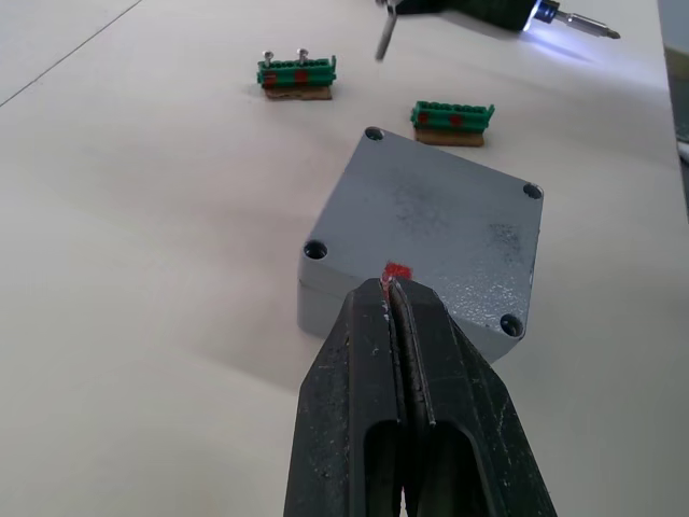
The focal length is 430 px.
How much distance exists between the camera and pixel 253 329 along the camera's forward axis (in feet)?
0.537

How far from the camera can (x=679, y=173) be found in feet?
0.841

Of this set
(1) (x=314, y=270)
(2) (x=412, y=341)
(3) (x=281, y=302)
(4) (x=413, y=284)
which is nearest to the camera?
(2) (x=412, y=341)

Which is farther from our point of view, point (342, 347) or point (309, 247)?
point (309, 247)

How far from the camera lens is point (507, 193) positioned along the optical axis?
0.526ft

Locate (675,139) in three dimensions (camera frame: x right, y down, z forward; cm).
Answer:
(21.8, -7.7, 27.5)

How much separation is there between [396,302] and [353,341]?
20mm

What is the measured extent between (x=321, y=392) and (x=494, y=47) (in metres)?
0.314

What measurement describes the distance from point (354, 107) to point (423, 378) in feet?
0.720

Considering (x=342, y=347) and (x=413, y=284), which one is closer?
(x=342, y=347)

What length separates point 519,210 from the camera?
0.156 meters

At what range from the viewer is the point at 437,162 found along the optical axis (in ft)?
0.543

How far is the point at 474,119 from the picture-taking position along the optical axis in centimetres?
24.0

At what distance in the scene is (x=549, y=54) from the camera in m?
0.308

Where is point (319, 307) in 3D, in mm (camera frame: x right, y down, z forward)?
(-9, 18, 153)

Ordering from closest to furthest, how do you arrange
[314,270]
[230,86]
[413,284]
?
[413,284]
[314,270]
[230,86]

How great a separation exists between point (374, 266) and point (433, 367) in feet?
0.232

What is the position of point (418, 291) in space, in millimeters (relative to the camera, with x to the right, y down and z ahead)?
(15, 7, 87)

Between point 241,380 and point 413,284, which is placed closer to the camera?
point 413,284

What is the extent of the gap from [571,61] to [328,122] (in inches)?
7.78

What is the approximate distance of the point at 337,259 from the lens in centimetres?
13.3

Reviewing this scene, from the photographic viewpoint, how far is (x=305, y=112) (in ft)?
0.802

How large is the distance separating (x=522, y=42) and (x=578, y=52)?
0.147 ft
